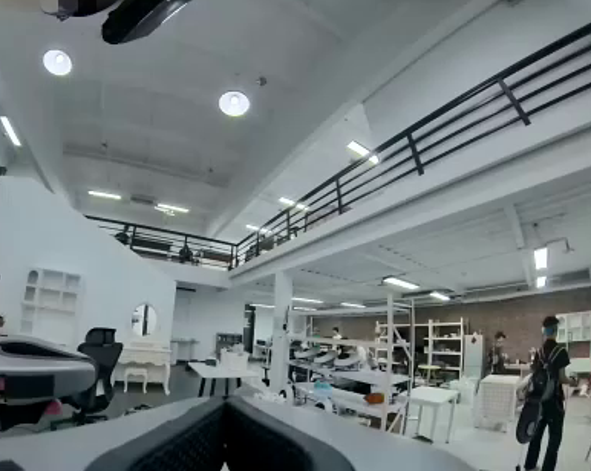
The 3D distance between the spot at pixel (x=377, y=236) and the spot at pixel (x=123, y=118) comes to 6.20m.
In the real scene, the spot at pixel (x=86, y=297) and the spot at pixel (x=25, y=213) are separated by 2.03m, point to point.
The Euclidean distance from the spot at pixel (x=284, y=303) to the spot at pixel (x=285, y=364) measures 1.11m.
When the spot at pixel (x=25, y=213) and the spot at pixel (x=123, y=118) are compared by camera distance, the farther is the spot at pixel (x=123, y=118).
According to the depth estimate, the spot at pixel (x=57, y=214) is 2.77m from the camera.
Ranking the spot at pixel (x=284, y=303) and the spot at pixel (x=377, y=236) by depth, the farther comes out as the spot at pixel (x=284, y=303).
